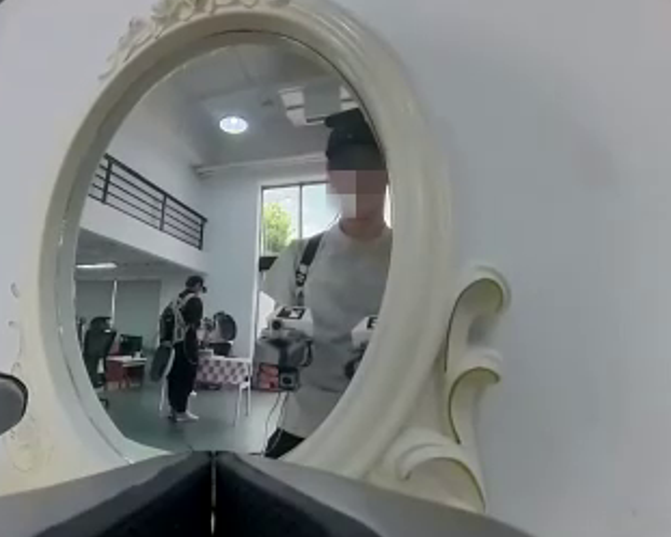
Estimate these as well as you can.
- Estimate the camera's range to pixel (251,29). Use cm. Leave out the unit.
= 35.1
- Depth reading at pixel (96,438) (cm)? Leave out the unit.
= 28.7
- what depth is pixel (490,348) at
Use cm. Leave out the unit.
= 24.3
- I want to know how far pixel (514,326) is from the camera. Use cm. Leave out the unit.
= 24.6
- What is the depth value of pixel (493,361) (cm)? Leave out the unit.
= 23.5
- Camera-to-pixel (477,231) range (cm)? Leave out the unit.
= 26.0
